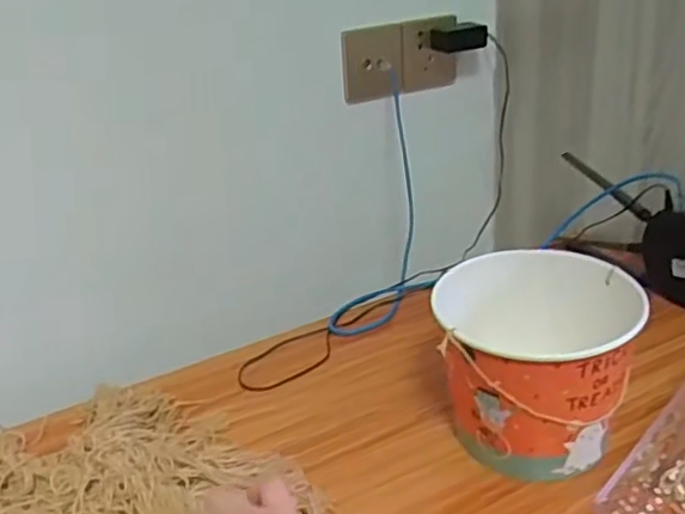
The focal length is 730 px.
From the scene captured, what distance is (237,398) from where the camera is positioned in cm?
71.9

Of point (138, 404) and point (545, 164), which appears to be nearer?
point (138, 404)

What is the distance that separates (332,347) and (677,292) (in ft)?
1.218

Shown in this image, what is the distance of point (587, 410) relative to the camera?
55.6 cm

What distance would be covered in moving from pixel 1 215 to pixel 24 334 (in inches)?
6.52

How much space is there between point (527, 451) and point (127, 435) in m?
0.319

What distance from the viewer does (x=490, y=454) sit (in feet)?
1.994

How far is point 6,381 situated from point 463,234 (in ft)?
2.169

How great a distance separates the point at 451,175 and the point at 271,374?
41.8 centimetres

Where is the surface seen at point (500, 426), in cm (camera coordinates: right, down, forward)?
(12.2, 13.1, 56.9)

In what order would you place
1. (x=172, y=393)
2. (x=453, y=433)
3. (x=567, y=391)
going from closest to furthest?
(x=567, y=391) < (x=453, y=433) < (x=172, y=393)

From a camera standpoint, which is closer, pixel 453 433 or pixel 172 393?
pixel 453 433

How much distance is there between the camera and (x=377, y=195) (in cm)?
103.1

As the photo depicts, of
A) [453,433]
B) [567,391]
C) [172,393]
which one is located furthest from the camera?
[172,393]

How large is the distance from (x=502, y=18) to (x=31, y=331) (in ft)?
2.545

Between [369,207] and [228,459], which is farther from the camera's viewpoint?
[369,207]

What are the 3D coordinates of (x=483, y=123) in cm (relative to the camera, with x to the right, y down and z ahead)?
(19.5, -18.4, 101.4)

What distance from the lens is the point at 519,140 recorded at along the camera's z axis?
41.09 inches

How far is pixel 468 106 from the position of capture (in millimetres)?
1012

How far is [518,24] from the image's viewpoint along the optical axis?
3.196 ft

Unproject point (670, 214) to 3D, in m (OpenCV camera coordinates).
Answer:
(0.341, -0.044, 0.765)

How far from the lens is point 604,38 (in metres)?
0.851

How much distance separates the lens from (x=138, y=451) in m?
0.568
